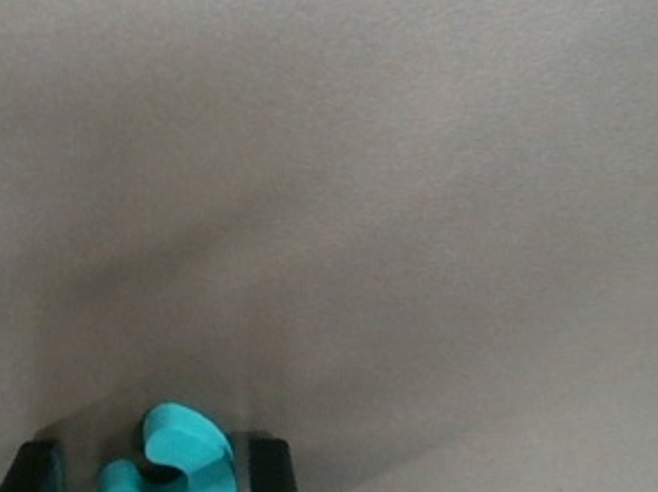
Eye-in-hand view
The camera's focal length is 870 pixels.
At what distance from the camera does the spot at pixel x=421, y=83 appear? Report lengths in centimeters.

Approx. 14.8 centimeters.

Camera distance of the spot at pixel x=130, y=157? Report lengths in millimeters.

Approx. 142 millimeters.

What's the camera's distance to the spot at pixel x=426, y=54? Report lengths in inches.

Approx. 5.8 inches.

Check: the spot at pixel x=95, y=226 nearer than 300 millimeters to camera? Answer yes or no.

Yes.

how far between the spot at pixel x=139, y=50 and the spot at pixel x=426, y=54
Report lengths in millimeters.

Approx. 48 millimeters.

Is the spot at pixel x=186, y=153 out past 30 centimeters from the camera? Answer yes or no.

No.

